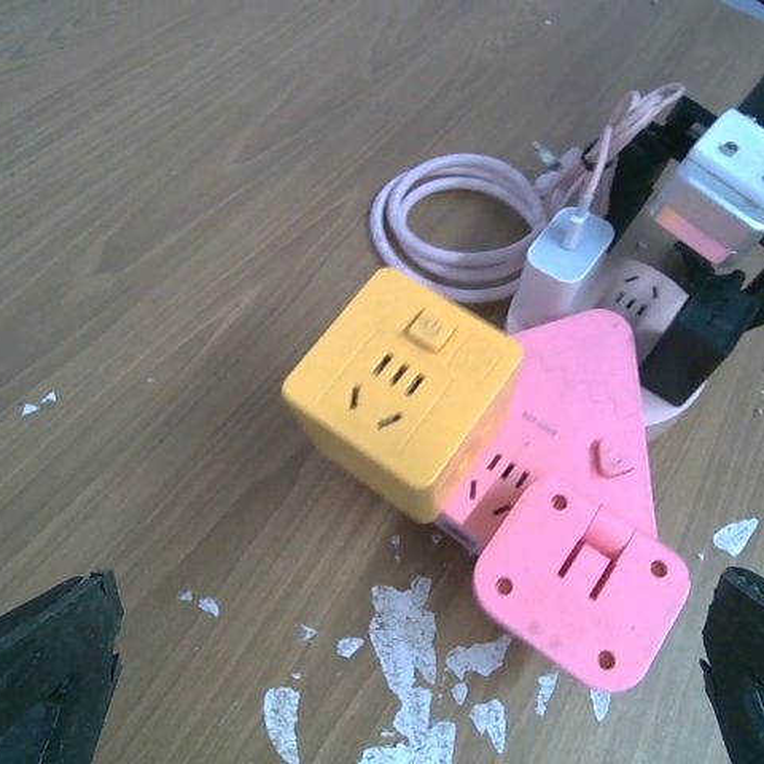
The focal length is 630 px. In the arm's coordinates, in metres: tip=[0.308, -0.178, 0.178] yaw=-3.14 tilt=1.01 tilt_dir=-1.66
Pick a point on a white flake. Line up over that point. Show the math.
White flake: pixel (731, 540)
Where the gripper would land: (351, 710)
Gap right in the image ≈ 0.178 m
Gap up in the image ≈ 0.072 m
Image right, in the arm's axes = (cos(yaw), sin(yaw)) = (cos(-3.14), sin(-3.14)) = (-1.000, -0.002)
Image up, in the arm's axes = (-sin(yaw), cos(yaw)) = (0.002, -1.000)
Move = gap right * image right + gap up * image up = 0.178 * (-1.000, -0.002) + 0.072 * (0.002, -1.000) = (-0.178, -0.072) m
Goal = tip + move = (0.308, -0.178) + (-0.178, -0.072) = (0.130, -0.250) m
Distance to move = sqrt((-0.178)^2 + (-0.072)^2) = 0.192 m
Lined up to begin with (within 0.02 m)? 0.192 >= 0.02, so no
